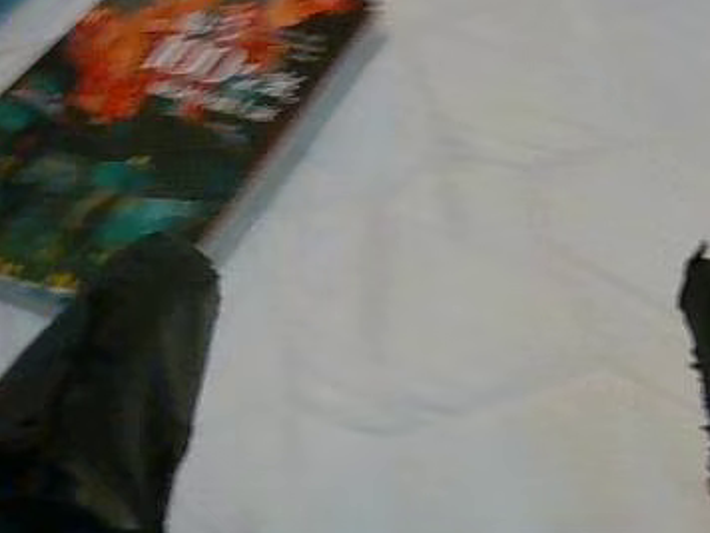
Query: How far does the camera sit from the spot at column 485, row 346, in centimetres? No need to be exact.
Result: 30
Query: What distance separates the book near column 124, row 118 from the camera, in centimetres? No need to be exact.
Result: 36
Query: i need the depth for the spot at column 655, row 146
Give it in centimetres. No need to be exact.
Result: 35
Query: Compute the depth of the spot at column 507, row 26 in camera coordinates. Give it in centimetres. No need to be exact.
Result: 40
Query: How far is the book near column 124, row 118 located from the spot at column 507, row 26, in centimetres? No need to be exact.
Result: 19
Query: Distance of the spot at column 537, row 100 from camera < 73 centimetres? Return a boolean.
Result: true
